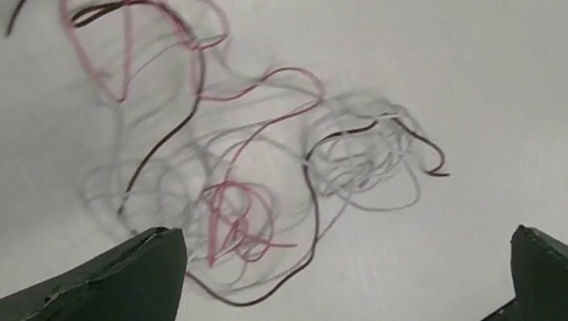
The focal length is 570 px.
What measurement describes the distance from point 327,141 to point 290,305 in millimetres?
103

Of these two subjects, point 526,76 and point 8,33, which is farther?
point 526,76

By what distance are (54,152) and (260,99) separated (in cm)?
9.7

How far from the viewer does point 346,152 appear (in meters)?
0.32

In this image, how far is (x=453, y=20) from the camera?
0.32 m

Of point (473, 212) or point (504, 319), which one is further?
point (504, 319)

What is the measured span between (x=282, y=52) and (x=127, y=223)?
113 mm

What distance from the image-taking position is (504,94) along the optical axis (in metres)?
0.35

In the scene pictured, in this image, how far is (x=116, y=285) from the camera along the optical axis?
11.1 centimetres

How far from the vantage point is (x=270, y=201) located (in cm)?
31.1

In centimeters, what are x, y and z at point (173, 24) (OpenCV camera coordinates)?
(-4.8, -6.0, 26.0)

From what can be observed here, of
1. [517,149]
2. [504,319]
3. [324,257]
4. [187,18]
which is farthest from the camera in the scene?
[504,319]

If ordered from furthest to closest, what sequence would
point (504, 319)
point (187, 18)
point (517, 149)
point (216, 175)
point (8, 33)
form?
1. point (504, 319)
2. point (517, 149)
3. point (216, 175)
4. point (187, 18)
5. point (8, 33)

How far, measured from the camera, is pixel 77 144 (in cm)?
26.3

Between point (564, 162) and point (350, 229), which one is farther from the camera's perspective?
point (564, 162)

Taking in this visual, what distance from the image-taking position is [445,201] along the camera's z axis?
0.36 meters

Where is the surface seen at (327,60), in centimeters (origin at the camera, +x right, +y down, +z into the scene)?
(2.3, -5.2, 29.5)

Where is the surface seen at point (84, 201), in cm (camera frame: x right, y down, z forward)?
(-9.1, 1.9, 27.3)

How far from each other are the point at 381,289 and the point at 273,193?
11.0 centimetres

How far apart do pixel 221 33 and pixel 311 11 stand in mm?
47

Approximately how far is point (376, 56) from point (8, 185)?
0.19 meters

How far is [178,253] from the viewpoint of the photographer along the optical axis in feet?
0.49

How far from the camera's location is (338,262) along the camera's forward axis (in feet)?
1.13
